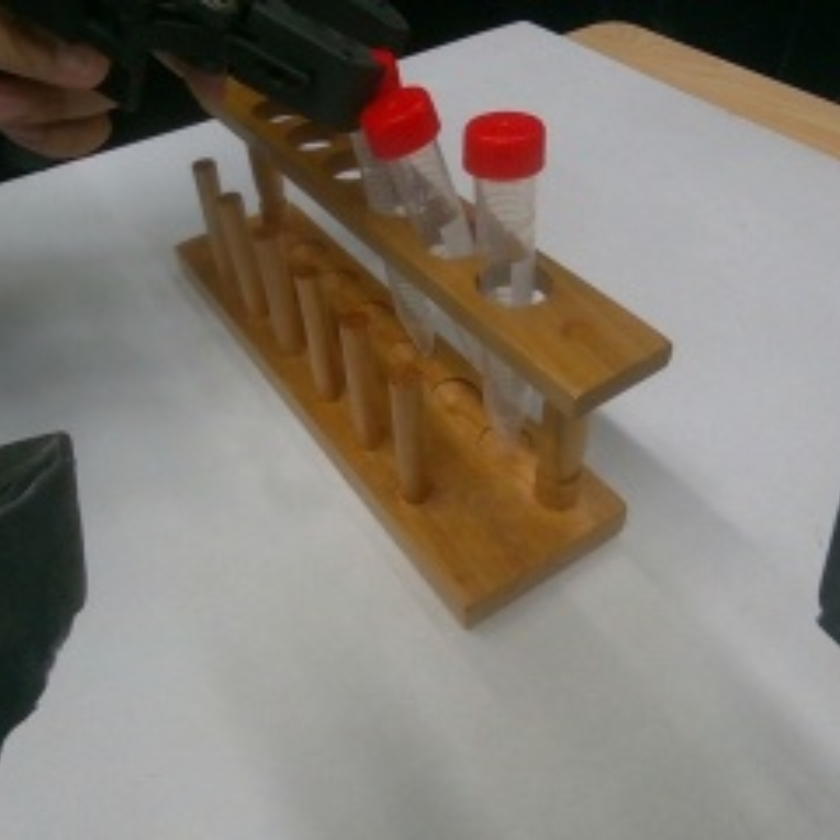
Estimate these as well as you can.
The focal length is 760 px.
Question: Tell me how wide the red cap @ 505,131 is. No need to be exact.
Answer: Something like 2 centimeters.

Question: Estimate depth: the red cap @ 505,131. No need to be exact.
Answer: It's 19 centimeters away.

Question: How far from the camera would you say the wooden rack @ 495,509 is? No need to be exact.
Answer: It's about 25 centimeters away.

